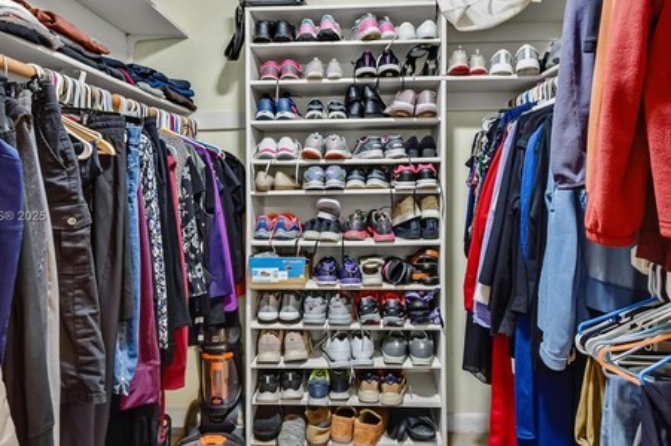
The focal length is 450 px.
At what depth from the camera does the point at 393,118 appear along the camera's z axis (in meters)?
2.03

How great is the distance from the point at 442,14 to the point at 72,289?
1814 millimetres

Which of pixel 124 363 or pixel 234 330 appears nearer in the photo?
pixel 124 363

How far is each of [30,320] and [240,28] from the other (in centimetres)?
168

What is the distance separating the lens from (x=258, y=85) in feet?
6.71

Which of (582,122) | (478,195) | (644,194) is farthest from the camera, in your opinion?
(478,195)

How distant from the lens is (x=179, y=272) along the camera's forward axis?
1.42m

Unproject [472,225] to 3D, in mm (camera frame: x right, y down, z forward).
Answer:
(556, 8, 1840)

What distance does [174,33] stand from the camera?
2.27 meters

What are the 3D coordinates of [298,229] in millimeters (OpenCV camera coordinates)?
(-174, 30, 2087)

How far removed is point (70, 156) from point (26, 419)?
0.54 metres

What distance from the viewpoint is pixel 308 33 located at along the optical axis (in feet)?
6.46

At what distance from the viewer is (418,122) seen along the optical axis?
2.05m

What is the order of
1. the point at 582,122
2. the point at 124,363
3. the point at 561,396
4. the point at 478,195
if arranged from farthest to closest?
the point at 478,195, the point at 561,396, the point at 124,363, the point at 582,122

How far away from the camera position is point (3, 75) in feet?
3.22

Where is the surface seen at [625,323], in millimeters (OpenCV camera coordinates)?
(602, 208, 945)

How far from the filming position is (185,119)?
2.06 m

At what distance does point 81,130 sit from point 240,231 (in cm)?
102

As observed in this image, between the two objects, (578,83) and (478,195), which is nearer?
(578,83)

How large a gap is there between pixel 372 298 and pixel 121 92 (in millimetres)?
1359

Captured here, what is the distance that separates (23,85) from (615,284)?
4.88 ft

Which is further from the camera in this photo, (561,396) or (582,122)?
(561,396)

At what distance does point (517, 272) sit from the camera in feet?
4.60
